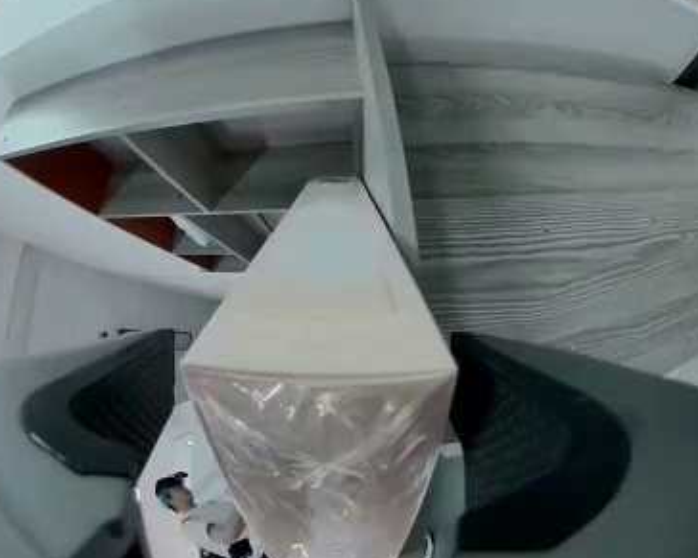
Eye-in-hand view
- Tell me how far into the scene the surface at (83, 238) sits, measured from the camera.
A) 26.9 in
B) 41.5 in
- B
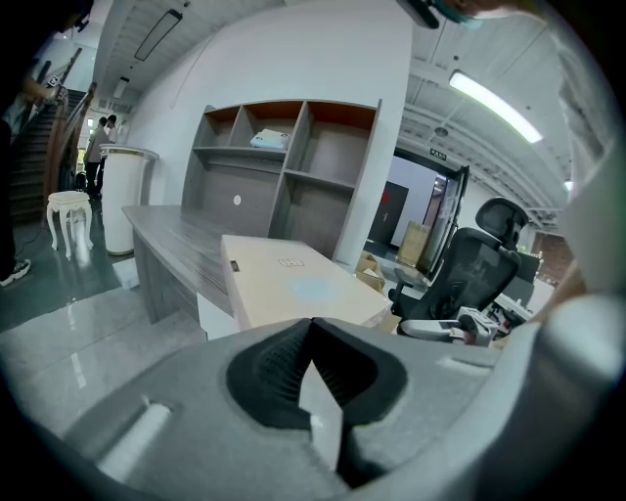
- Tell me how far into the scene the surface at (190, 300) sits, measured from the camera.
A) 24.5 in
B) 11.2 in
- A
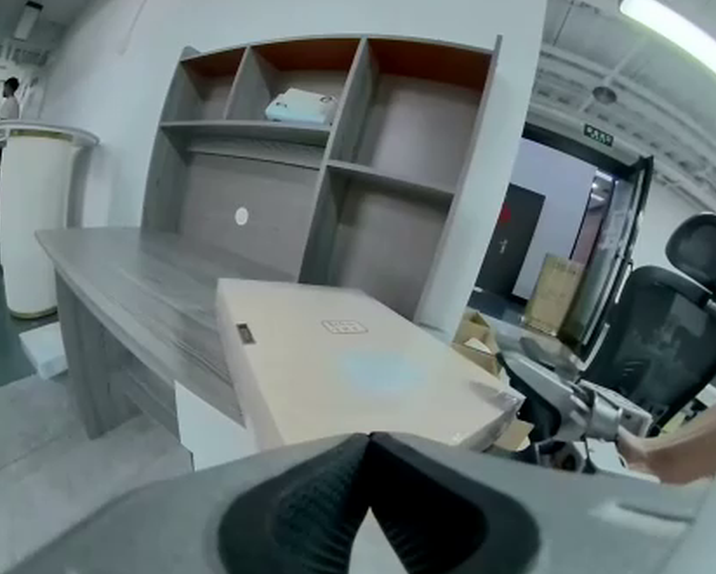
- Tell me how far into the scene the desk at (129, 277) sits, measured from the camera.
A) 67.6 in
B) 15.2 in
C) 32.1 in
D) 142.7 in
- B
